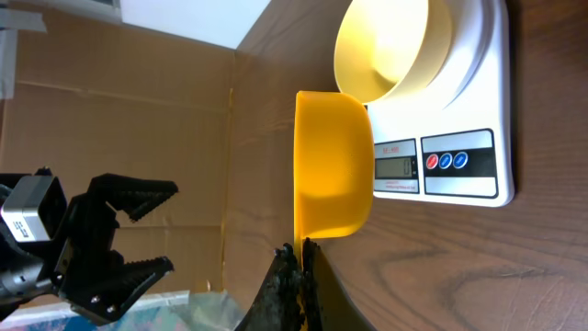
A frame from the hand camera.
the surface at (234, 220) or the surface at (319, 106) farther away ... the surface at (234, 220)
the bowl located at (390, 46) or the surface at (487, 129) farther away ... the bowl located at (390, 46)
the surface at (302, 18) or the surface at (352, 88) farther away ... the surface at (302, 18)
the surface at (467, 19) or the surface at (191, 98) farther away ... the surface at (191, 98)
